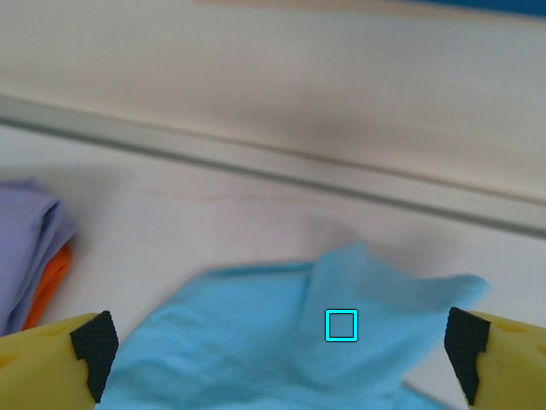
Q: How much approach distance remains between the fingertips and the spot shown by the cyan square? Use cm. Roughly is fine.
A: 9 centimeters
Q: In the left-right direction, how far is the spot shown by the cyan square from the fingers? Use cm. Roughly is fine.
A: 4 centimeters to the right
